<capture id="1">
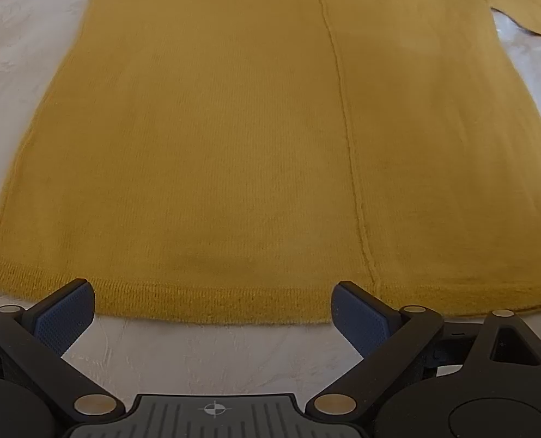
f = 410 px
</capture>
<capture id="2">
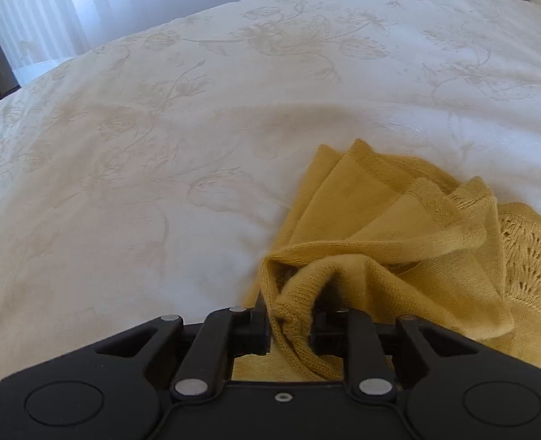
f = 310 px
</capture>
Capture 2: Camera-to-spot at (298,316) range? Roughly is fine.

11 centimetres.

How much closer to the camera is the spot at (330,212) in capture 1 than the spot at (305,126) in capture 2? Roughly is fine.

4 centimetres.

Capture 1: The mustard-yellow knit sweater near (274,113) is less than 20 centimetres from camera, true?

Nope.

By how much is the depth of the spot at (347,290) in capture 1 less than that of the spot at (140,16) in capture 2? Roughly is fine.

75 centimetres.

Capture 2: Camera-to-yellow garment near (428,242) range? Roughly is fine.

12 centimetres.

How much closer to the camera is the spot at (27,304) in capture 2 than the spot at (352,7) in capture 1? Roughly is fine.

11 centimetres.

